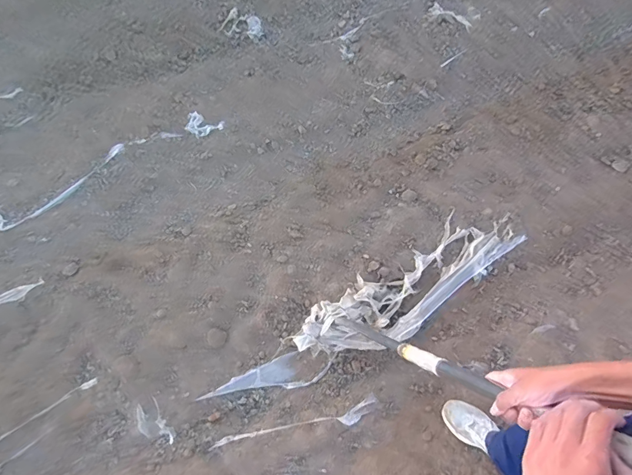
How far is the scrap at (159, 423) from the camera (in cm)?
138.7
